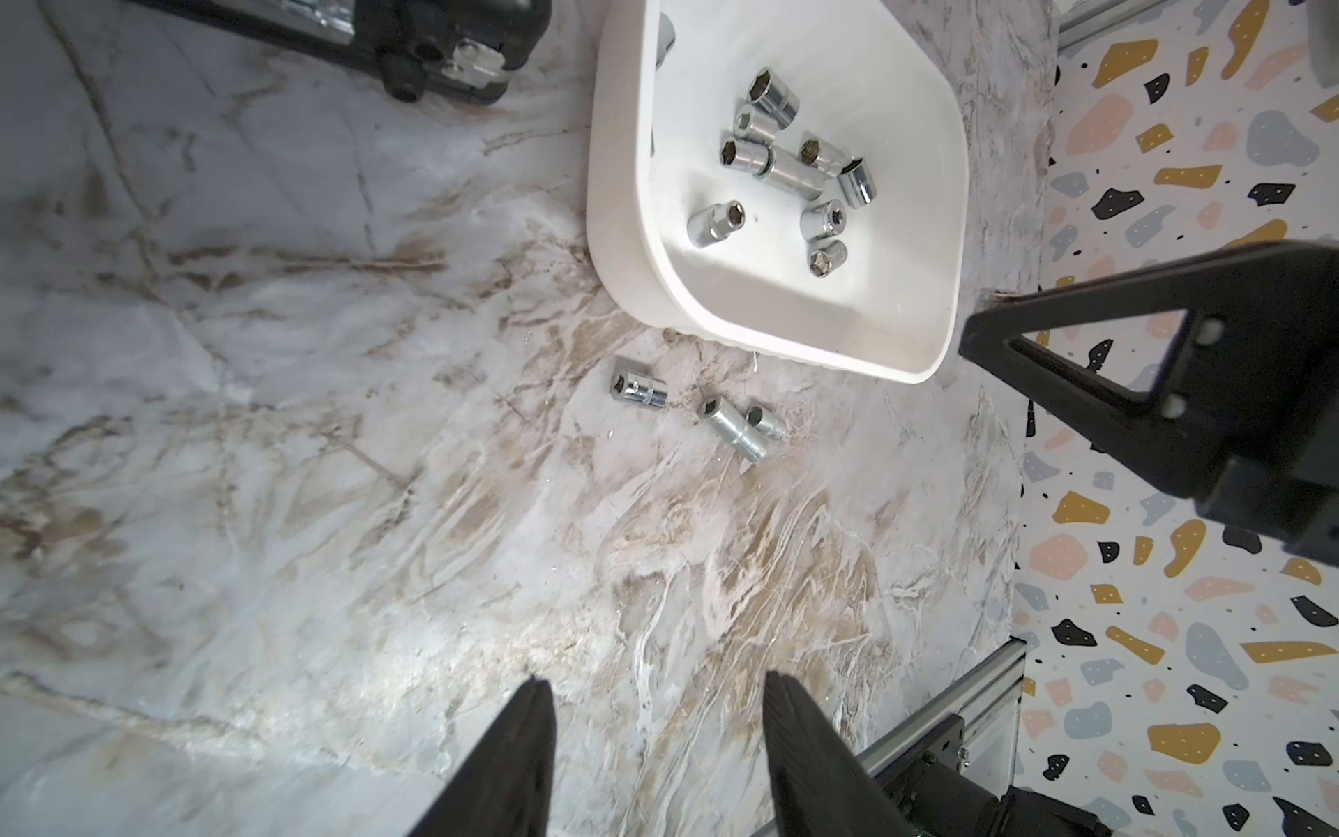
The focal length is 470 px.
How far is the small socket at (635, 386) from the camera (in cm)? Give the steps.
True span ≈ 2.8 cm
Edges: (611, 380), (666, 395)
Span in the image = √((666 − 611)² + (395 − 380)²) = 57 px
Distance from the camera = focal length × true span ÷ span in the image = 470 × 2.8 ÷ 57 = 23.1 cm
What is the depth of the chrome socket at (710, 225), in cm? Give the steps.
True span ≈ 3.0 cm
Edges: (687, 233), (744, 214)
Span in the image = √((744 − 687)² + (233 − 214)²) = 60 px
Distance from the camera = focal length × true span ÷ span in the image = 470 × 3.0 ÷ 60 = 23.5 cm
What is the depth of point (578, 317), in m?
0.217
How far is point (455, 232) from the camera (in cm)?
18.4
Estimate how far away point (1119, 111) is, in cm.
54.0
